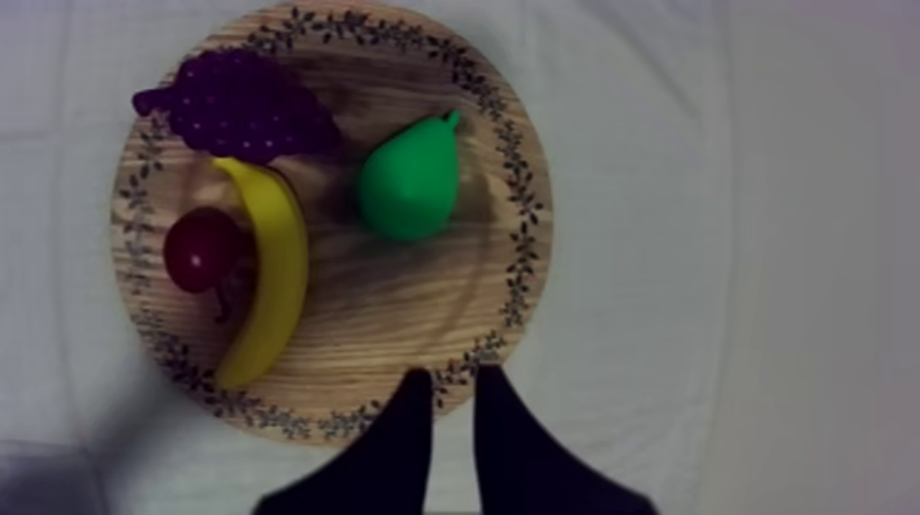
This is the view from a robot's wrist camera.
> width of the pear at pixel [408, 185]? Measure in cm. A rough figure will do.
6 centimeters wide.
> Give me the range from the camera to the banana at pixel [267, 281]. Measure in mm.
About 315 millimeters from the camera.
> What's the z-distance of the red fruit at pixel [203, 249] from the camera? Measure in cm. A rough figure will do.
I'd estimate 29 centimeters.
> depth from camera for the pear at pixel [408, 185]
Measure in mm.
About 325 millimeters.
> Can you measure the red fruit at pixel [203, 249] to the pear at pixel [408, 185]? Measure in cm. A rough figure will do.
It comes to 13 centimeters.
